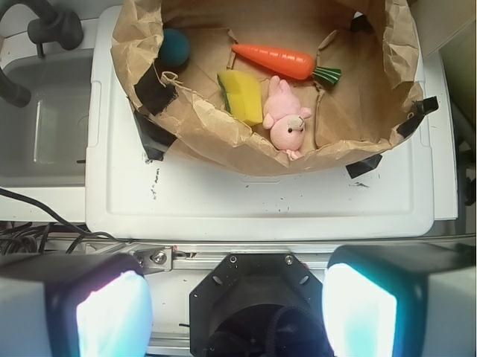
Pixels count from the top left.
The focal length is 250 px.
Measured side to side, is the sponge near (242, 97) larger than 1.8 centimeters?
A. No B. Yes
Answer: B
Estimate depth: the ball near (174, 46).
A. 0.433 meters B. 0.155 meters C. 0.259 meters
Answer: C
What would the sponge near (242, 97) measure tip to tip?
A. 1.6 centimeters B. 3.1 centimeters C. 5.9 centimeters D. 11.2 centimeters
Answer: C
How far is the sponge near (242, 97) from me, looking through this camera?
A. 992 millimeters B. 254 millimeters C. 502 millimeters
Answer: B
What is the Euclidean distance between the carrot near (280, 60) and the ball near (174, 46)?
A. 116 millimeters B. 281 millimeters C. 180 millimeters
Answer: A
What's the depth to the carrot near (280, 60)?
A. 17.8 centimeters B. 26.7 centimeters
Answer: B
